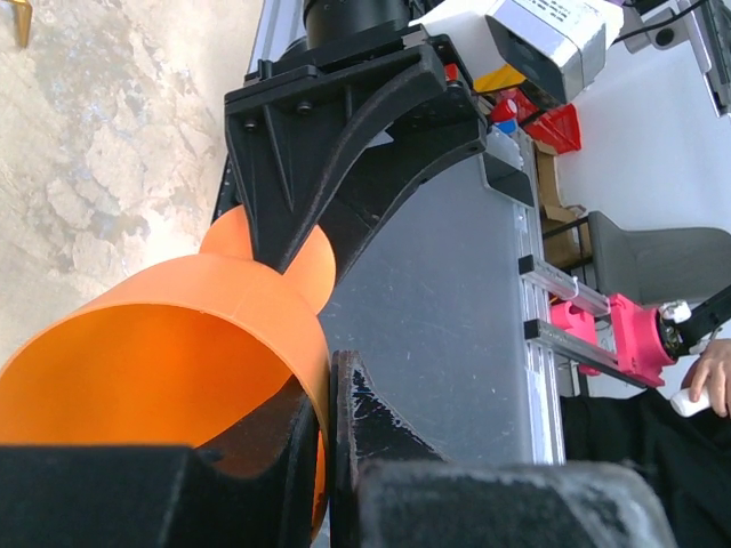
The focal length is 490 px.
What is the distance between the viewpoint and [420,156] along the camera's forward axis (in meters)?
0.264

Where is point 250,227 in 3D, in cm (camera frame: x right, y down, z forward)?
(-5.3, -2.1, 22.6)

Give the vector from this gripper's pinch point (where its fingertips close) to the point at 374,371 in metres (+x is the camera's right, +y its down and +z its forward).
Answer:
(0.018, 0.080, 0.386)

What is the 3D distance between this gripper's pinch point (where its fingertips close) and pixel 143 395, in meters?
0.061

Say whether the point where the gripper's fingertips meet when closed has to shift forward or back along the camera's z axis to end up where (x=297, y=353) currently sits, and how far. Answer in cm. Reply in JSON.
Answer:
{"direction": "back", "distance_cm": 3.3}

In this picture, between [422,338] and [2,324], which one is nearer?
[2,324]

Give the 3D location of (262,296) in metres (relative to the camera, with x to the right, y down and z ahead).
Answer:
(-0.027, 0.006, 0.130)

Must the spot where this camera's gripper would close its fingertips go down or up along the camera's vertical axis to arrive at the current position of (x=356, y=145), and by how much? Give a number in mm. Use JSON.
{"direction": "up", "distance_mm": 80}

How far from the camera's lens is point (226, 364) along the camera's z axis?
166mm

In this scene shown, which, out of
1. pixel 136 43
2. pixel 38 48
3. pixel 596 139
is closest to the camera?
pixel 38 48

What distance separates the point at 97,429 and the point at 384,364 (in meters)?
0.426

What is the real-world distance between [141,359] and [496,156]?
2.649 ft

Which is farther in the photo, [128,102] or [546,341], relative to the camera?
[546,341]

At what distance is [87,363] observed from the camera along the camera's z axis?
5.30 inches

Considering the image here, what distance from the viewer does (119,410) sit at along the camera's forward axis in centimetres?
14.4

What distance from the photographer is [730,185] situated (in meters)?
2.273

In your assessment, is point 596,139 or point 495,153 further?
point 596,139

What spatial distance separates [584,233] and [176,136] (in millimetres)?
2209

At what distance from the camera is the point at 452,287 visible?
2.219 feet

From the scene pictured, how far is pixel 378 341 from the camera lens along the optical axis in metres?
0.551

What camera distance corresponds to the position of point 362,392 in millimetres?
109

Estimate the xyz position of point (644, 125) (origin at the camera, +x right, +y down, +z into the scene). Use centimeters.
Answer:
(152.0, -81.1, 266.8)

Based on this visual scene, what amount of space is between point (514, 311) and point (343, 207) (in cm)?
55.3

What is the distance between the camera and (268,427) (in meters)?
0.087

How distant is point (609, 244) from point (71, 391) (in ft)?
7.963

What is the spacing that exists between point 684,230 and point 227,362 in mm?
2625

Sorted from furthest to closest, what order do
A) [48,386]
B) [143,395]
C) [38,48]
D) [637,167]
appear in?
[637,167] → [38,48] → [143,395] → [48,386]
